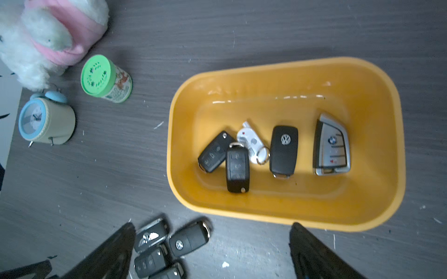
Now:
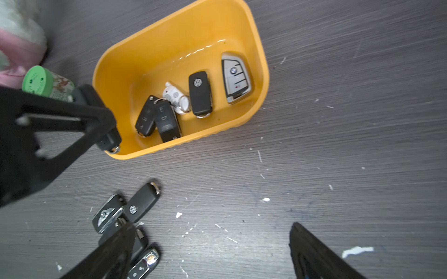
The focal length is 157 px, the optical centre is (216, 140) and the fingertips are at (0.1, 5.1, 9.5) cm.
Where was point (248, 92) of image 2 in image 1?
[344, 172]
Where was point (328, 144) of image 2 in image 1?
[421, 260]
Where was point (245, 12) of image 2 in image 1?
[392, 99]
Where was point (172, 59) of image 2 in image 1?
[255, 96]
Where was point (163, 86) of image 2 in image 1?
[239, 124]
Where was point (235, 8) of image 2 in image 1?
[374, 85]
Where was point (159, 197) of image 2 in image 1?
[209, 240]
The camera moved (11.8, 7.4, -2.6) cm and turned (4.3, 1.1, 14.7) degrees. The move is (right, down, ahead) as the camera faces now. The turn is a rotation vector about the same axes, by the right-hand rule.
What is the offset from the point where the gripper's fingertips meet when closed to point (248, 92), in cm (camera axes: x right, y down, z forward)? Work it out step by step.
Same point in image 1: (344, 172)
Lens distortion: small
With the camera's turn undone = (344, 172) rotated by (-4.3, -1.1, -14.7) degrees = (346, 150)
Shift in x = 346 - 248 = 98 px
Pixels from centre = 346 - 216 = 130 px
Depth = (focal length * move right - pixels from centre * move ahead) / shift = (157 * 11.8 - 130 * (-2.6)) / 98 = (1852.6 - (-338)) / 98 = 2190.6 / 98 = 22.4 cm
Right of the camera: about 4.6 cm
Down from the camera: about -6.3 cm
From the fingertips = (right, down, depth) - fingertips = (4.6, -6.3, 22.4) - (0.1, 5.1, 9.5) = (4.5, -11.4, 12.9) cm
Would the fingertips close on that exact spot? no
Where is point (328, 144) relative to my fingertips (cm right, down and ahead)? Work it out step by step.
Same point in image 1: (421, 260)
Lens distortion: small
With the camera's turn undone = (421, 260) rotated by (-4.3, -1.1, -14.7) degrees = (448, 218)
Shift in x = 448 - 328 = 120 px
Pixels from centre = 448 - 216 = 232 px
Depth = (focal length * move right - pixels from centre * move ahead) / shift = (157 * 11.8 - 232 * (-2.6)) / 120 = (1852.6 - (-603.2)) / 120 = 2455.8 / 120 = 20.5 cm
Right of the camera = (x - centre x) * depth / focal length = (328 - 216) * 20.5 / 157 = 14.6 cm
Down from the camera = (y - centre y) * depth / focal length = (144 - 140) * 20.5 / 157 = 0.5 cm
From the fingertips = (right, down, depth) - fingertips = (14.6, 0.5, 20.5) - (0.1, 5.1, 9.5) = (14.5, -4.6, 11.0) cm
Would the fingertips close on that exact spot? no
